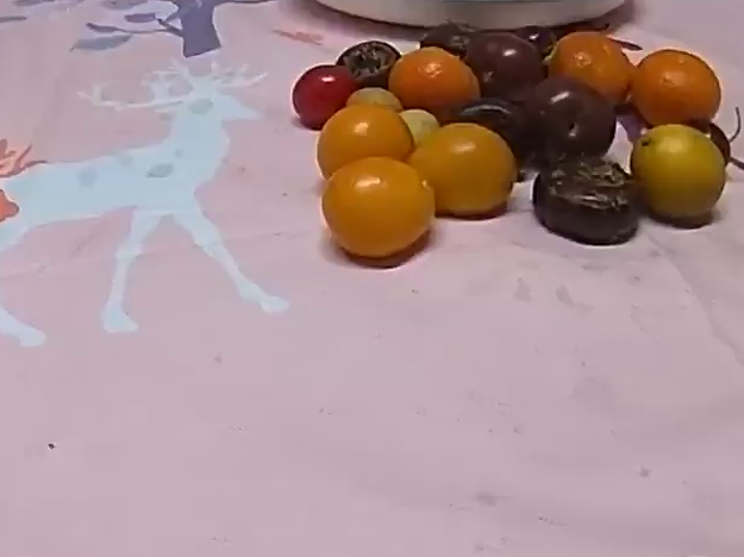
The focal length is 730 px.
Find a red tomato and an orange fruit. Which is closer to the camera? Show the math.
Red tomato: at (323, 87), depth ≈ 32.2 cm
Orange fruit: at (376, 205), depth ≈ 24.4 cm
Compare the depths: 24.4 < 32.2
Closer to the camera: orange fruit
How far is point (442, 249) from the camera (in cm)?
26.0
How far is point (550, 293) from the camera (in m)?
0.238
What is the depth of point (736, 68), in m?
0.379
